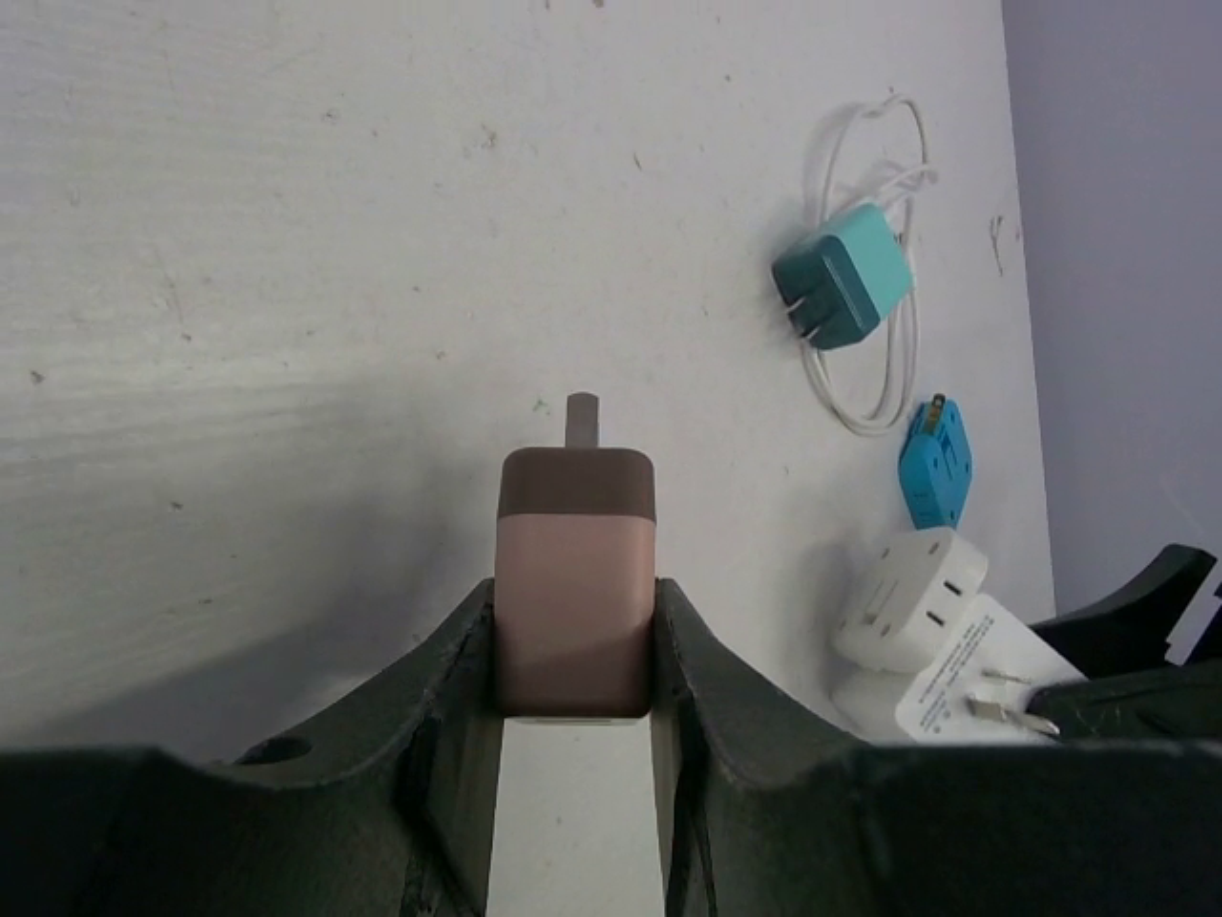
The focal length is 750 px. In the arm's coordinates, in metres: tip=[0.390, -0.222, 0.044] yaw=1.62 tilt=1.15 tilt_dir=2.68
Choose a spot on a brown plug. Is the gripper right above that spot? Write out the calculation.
Brown plug: pixel (575, 516)
Spot straight below the gripper: (467, 579)
Error right in the image ≈ -0.020 m, after correcting for the viewing angle (in raw pixels, the point is right of the landing spot)
Error up in the image ≈ 0.014 m
Image right, in the arm's axes = (cos(yaw), sin(yaw)) = (cos(1.62), sin(1.62)) = (-0.049, 0.999)
Image up, in the arm's axes = (-sin(yaw), cos(yaw)) = (-0.999, -0.049)
Move = error right × image right + error up × image up = -0.020 × (-0.049, 0.999) + 0.014 × (-0.999, -0.049) = (-0.013, -0.021) m
New position = tip + move = (0.390, -0.222) + (-0.013, -0.021) = (0.377, -0.243) m
Length of the move = √((-0.013)² + (-0.021)²) = 0.025 m
Lined up (within 0.02 m)? 0.025 ≥ 0.02, so no
